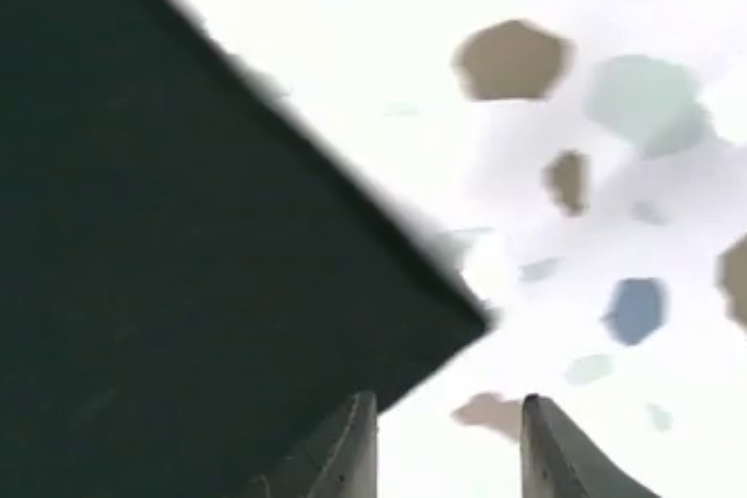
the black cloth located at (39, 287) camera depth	211 mm
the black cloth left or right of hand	left
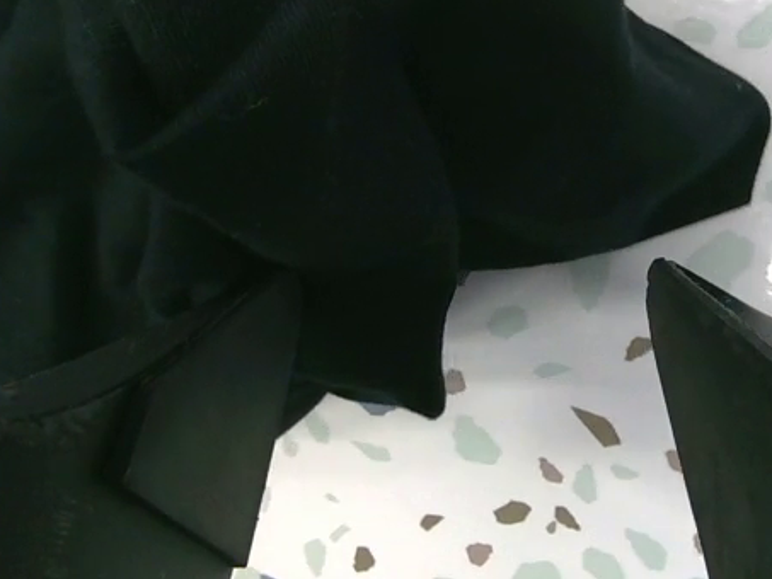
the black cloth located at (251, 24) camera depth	120 mm
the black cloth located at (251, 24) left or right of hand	left
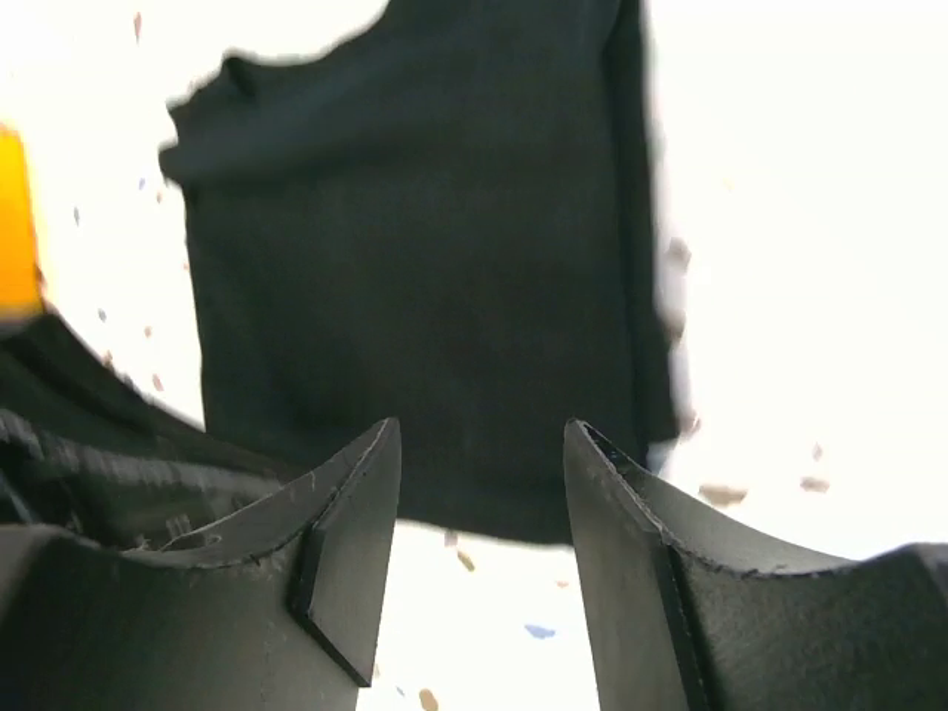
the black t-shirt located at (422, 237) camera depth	266 mm
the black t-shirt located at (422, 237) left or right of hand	left
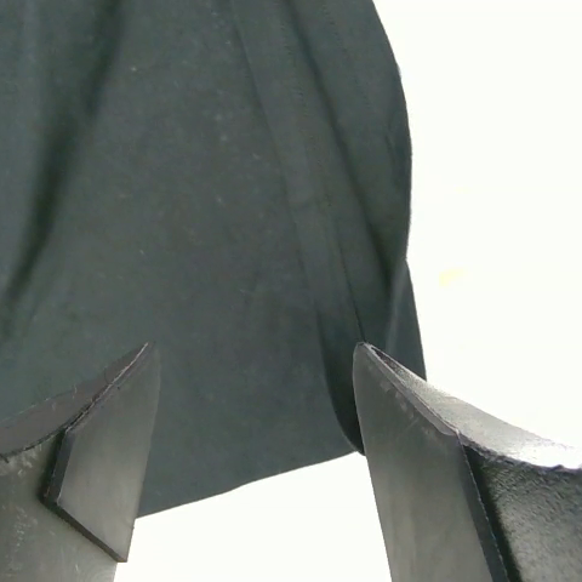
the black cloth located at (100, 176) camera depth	246 mm
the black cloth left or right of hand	left
